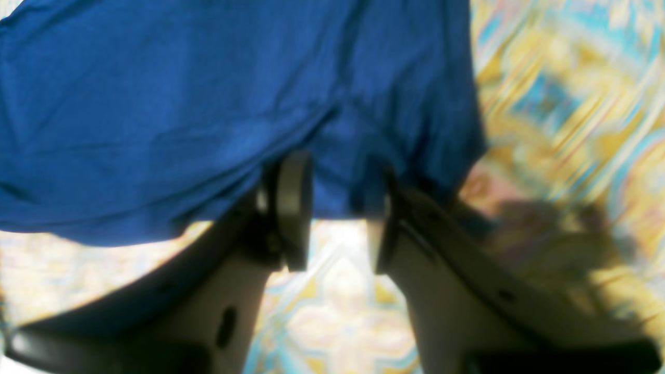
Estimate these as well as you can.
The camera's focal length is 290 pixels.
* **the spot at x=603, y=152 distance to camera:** 15 centimeters.
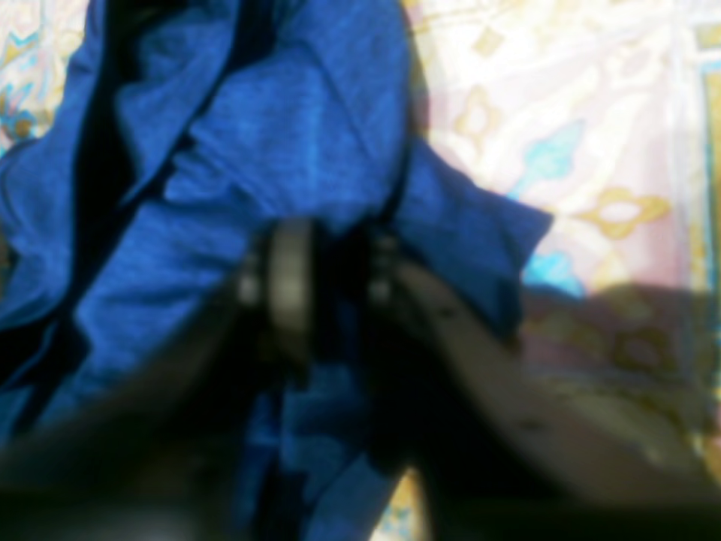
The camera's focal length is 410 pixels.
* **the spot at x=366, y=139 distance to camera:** 11 centimeters.
